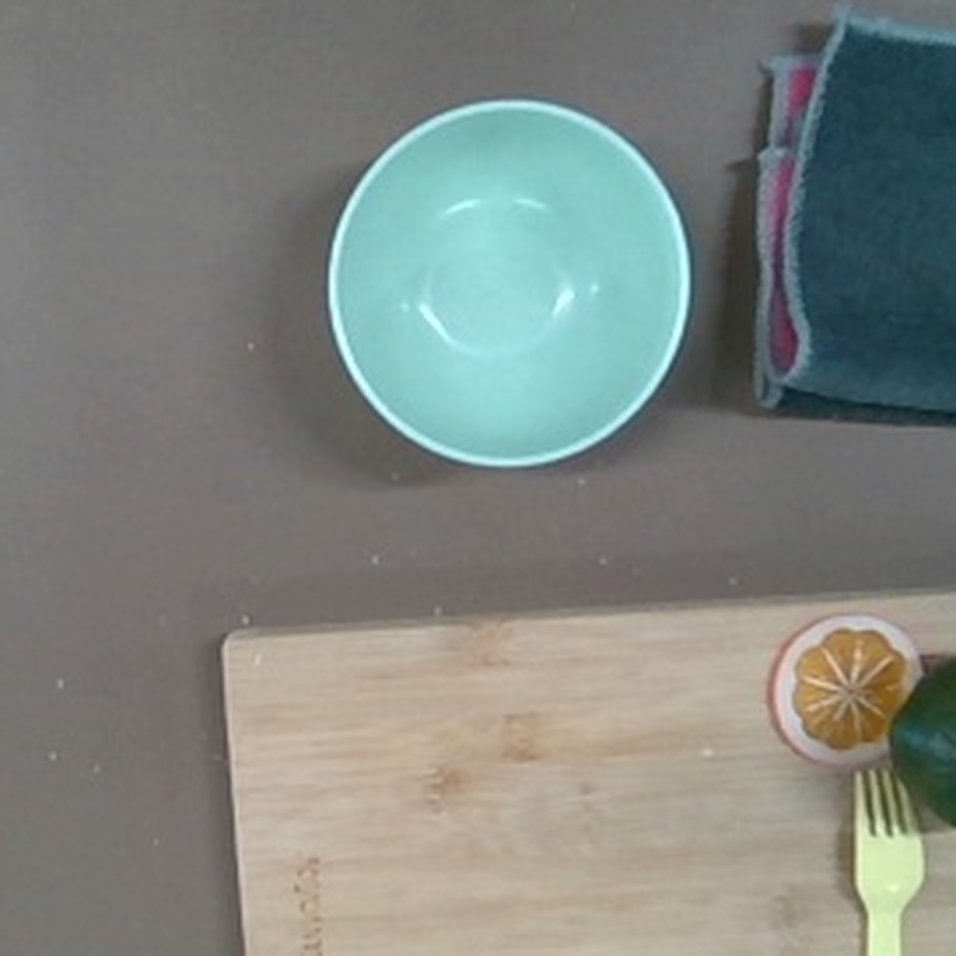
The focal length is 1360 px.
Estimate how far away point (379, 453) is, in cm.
51.0
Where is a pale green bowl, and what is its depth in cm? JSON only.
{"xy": [509, 253], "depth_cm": 48.7}
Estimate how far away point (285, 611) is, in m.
0.519
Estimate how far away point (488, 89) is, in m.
0.490
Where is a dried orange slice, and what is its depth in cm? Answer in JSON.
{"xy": [849, 667], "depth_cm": 50.3}
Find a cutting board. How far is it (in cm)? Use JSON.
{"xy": [523, 831], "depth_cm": 51.7}
